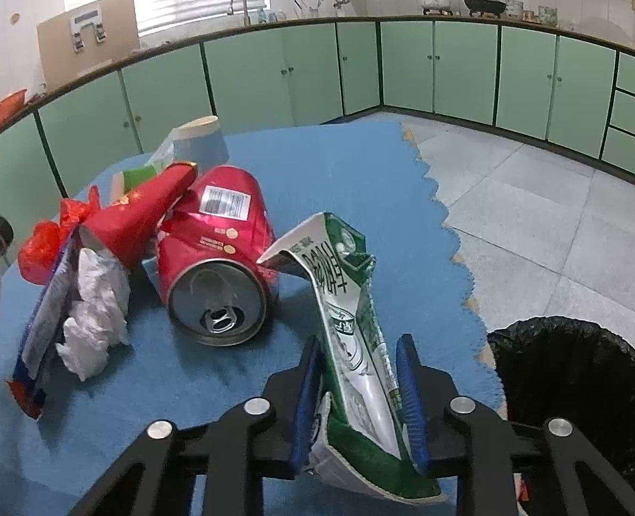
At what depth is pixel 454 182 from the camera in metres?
1.34

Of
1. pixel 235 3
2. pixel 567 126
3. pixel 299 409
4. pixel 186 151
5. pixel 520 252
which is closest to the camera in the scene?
pixel 299 409

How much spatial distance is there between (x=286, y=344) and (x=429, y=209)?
5.93 inches

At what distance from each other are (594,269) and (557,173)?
79.3cm

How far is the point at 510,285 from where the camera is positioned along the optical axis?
2.735 ft

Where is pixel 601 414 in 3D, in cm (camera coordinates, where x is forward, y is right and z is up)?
(32.6, 44.2, -25.6)

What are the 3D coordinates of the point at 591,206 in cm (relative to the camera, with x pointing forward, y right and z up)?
(107.5, 121.4, 24.2)

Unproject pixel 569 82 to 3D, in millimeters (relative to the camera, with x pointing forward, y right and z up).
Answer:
(1229, 1376, 1010)

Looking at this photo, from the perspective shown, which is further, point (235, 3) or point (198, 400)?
point (235, 3)

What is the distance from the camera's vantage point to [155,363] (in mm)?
174

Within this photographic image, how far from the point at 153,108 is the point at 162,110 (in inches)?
2.01

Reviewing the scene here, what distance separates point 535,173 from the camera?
1.35 metres

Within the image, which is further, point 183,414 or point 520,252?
point 520,252

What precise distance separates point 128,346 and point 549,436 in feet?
0.74

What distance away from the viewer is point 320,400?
98mm

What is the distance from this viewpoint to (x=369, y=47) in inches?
80.33

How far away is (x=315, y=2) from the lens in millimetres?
2079

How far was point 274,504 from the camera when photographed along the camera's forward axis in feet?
0.36

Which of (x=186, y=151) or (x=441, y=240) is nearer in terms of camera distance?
(x=441, y=240)

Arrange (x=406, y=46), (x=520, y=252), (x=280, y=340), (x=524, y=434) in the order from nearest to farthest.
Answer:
(x=524, y=434)
(x=280, y=340)
(x=520, y=252)
(x=406, y=46)

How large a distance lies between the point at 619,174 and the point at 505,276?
52.98 inches

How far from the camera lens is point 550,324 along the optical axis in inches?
14.57
